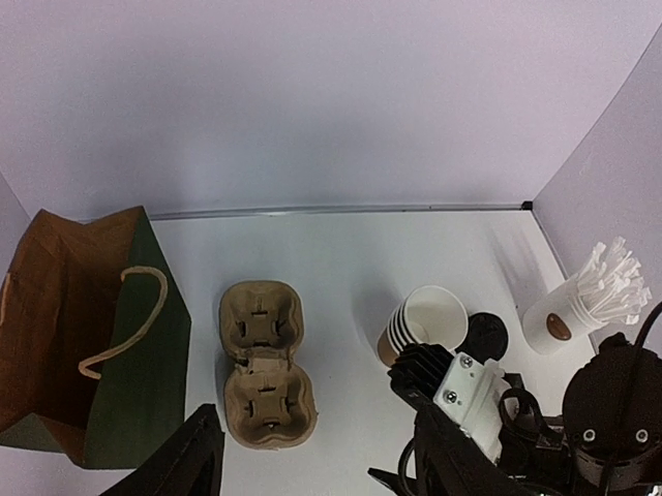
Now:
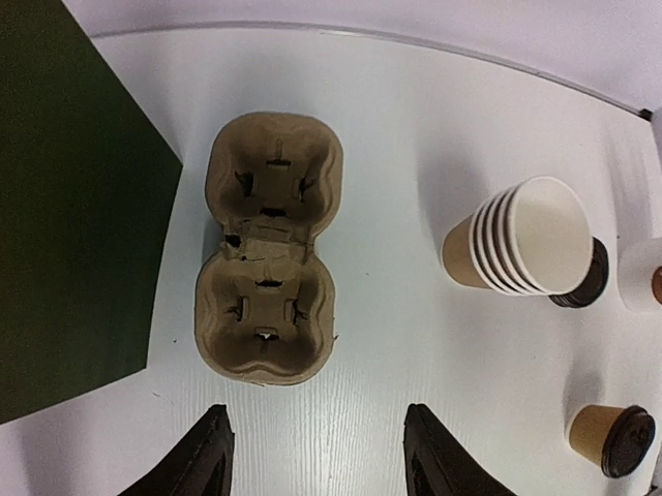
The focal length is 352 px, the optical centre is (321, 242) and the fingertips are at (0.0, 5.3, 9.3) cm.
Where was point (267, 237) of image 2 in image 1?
[264, 356]
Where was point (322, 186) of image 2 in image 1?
[291, 322]
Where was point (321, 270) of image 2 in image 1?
[300, 372]
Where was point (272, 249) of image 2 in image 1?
[268, 363]
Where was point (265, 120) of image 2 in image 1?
[249, 286]
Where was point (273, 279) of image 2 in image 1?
[270, 386]
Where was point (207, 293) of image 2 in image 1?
[231, 396]
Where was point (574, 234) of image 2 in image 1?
[454, 317]
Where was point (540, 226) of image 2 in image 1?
[429, 319]
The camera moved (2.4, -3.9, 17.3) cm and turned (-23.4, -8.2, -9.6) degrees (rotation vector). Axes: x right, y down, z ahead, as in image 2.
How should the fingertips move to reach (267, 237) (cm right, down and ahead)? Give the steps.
Same point in image 1: (264, 356)
Lens distortion: too large to triangulate
Depth by eye: about 25.5 cm
Right of the camera = (x - centre x) * depth / focal length = (267 - 321) * 25.5 / 352 = -3.9 cm
Down from the camera = (y - centre y) * depth / focal length = (237 - 242) * 25.5 / 352 = -0.4 cm
Offset = (right, down, depth) - fingertips = (-3.9, -0.4, 25.5) - (0.0, 5.3, 9.3) = (-3.9, -5.7, 16.2) cm
Between the fingers? no
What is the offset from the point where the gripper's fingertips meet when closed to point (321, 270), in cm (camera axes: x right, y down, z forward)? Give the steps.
Same point in image 1: (300, 372)
Lens distortion: too large to triangulate
Depth by eye: about 26.1 cm
Right of the camera = (x - centre x) * depth / focal length = (321 - 321) * 26.1 / 352 = 0.0 cm
Down from the camera = (y - centre y) * depth / focal length = (270 - 242) * 26.1 / 352 = 2.1 cm
Offset = (right, down, depth) - fingertips = (0.0, 2.1, 26.1) - (0.0, 5.3, 9.3) = (0.0, -3.2, 16.8) cm
Between the fingers? no
